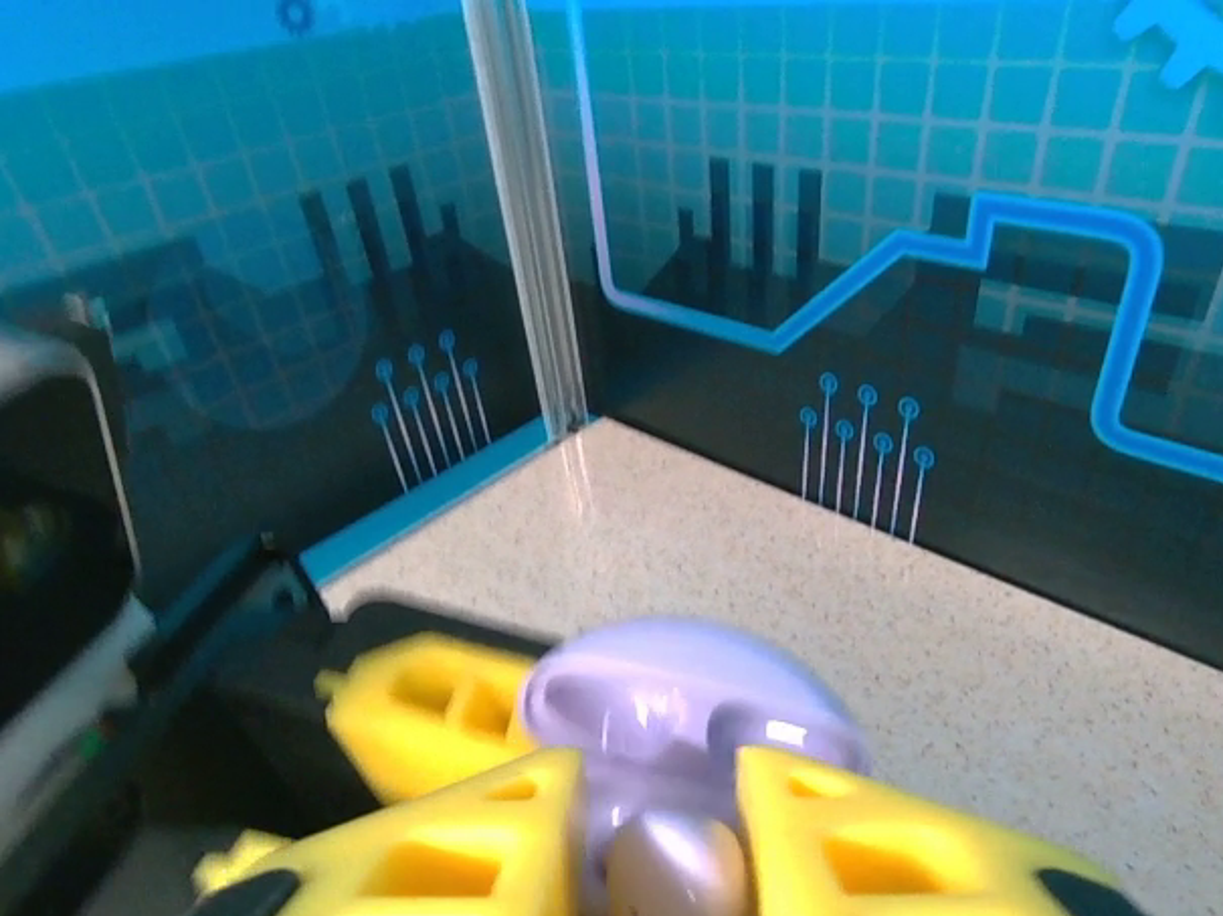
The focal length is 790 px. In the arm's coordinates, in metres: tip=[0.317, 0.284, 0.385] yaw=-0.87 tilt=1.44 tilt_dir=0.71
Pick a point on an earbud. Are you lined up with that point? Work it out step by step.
Earbud: pixel (676, 864)
Spot straight below the gripper: (663, 806)
Offset right in the picture ~ 0.001 m
Offset up in the picture ~ -0.016 m
Picture right, in the arm's axes = (cos(yaw), sin(yaw)) = (cos(-0.87), sin(-0.87)) = (0.645, -0.764)
Picture up, in the arm's axes = (-sin(yaw), cos(yaw)) = (0.764, 0.645)
Move = offset right * picture right + offset up * picture up = 0.001 * (0.645, -0.764) + (-0.016) * (0.764, 0.645) = (-0.012, -0.011) m
Target = tip + move = (0.317, 0.284) + (-0.012, -0.011) = (0.305, 0.273) m
Distance to move = sqrt((-0.012)**2 + (-0.011)**2) = 0.016 m
Lined up (within 0.02 m)? 0.016 < 0.02, so yes
